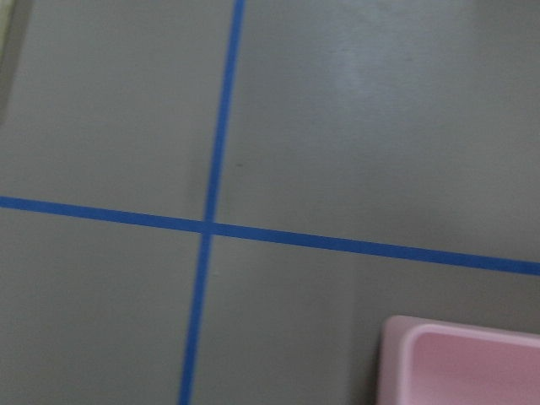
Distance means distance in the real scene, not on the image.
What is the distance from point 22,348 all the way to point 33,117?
208 mm

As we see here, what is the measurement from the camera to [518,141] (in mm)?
322

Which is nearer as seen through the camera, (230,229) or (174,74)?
(230,229)

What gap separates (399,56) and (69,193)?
1.041 feet

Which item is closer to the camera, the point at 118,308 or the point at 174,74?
the point at 118,308

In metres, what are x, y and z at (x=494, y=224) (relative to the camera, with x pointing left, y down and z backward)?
(-0.180, 0.019, -0.315)

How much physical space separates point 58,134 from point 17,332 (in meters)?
0.179

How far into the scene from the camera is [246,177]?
0.339m

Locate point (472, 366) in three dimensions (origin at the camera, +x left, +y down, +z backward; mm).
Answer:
(-156, 128, -301)

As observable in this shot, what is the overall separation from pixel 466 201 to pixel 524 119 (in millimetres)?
85

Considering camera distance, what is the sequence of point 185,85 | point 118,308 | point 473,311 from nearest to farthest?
point 473,311
point 118,308
point 185,85

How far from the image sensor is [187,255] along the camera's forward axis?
33.4cm

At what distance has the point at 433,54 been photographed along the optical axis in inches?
13.30

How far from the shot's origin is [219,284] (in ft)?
1.076

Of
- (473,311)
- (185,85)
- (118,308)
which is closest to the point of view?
(473,311)

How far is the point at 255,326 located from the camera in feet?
1.053

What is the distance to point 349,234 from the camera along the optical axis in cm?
32.5

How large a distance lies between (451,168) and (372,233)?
85 millimetres

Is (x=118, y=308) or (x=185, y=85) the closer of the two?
(x=118, y=308)

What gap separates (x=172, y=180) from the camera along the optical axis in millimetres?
344

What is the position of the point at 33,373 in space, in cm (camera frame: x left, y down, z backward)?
(20.4, 14.8, -33.4)

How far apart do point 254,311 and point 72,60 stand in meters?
0.289

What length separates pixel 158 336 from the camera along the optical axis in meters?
0.327
